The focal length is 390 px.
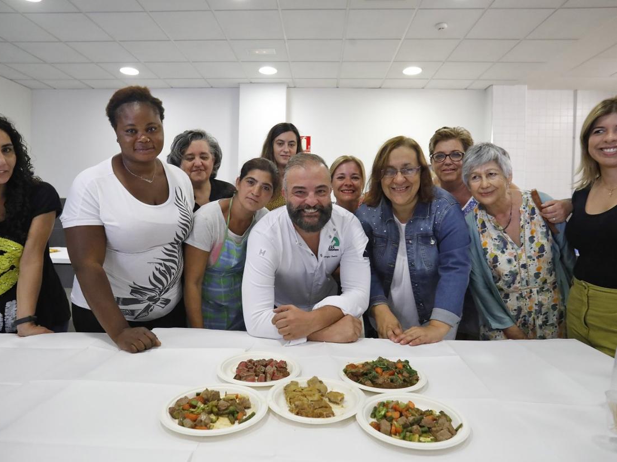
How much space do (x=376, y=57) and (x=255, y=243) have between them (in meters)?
3.82

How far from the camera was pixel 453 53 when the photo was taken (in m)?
4.60

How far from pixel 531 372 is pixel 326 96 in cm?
536

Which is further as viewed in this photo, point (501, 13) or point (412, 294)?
point (501, 13)

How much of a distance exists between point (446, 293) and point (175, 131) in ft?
18.2

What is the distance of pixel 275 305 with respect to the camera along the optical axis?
6.35 ft

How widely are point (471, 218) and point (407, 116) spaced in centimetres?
445

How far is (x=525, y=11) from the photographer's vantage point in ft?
12.1

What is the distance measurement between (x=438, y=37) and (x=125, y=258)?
394cm

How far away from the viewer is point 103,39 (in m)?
4.29

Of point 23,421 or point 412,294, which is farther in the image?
point 412,294

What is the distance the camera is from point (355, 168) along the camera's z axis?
258 centimetres

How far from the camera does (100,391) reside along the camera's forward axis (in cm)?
116

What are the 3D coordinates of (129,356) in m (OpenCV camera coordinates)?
(-0.65, 0.46, 1.42)

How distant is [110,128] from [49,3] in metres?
2.95

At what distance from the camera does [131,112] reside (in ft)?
5.26

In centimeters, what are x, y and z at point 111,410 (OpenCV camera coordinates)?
(-54, 49, 106)

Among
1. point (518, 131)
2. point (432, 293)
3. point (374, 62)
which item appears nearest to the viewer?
point (432, 293)

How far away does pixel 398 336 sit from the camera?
1.62 m

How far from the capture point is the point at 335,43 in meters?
4.32

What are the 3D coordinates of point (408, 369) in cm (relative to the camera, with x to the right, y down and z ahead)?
(33, 45, 128)

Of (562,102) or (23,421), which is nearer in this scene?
(23,421)

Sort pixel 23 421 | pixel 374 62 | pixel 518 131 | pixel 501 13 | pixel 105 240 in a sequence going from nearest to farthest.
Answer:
1. pixel 23 421
2. pixel 105 240
3. pixel 501 13
4. pixel 374 62
5. pixel 518 131
